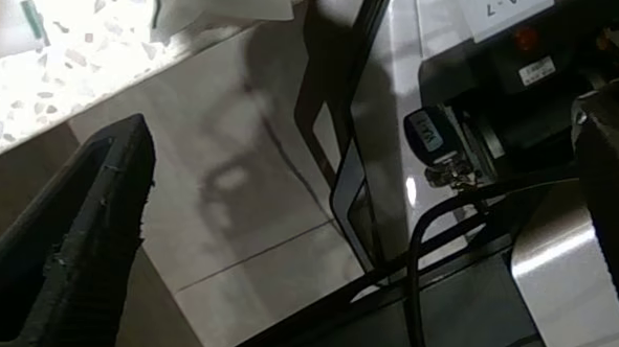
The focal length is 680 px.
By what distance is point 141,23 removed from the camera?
0.182m

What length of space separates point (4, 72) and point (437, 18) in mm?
697

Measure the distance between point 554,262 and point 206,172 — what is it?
910mm

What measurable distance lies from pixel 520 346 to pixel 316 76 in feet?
2.541

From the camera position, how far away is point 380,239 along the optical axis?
91.8 cm

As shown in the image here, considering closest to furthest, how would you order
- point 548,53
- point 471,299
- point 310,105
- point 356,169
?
1. point 471,299
2. point 548,53
3. point 356,169
4. point 310,105

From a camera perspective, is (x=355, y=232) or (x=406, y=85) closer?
(x=406, y=85)

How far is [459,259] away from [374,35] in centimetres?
58.4

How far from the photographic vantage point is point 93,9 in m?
0.180

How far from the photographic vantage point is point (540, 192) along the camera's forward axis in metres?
0.297

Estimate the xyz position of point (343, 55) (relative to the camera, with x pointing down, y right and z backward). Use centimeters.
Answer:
(-16.7, 4.7, -96.6)

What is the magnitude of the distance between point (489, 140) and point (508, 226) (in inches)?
24.02

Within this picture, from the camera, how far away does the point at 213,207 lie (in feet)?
3.818

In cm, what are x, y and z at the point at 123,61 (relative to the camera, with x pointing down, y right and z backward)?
(-3.1, -5.0, -18.5)

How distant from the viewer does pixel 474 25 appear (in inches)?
32.20

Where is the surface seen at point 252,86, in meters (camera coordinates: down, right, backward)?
(-0.141, -0.091, -1.099)

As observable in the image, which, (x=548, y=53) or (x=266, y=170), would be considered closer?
(x=548, y=53)

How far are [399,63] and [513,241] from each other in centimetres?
58.3

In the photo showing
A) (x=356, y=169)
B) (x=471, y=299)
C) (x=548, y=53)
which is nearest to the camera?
(x=471, y=299)

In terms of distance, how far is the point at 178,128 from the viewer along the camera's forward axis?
1.114m

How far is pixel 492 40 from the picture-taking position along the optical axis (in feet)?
2.691

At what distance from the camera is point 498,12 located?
31.99 inches
